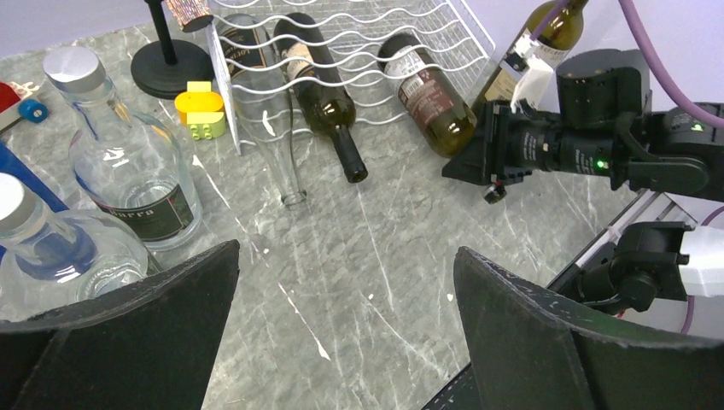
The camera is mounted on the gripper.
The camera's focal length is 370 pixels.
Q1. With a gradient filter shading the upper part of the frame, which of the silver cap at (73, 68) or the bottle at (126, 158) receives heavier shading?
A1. the silver cap

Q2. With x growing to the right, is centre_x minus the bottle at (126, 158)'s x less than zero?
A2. no

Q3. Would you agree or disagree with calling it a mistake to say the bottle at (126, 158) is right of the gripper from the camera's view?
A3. agree

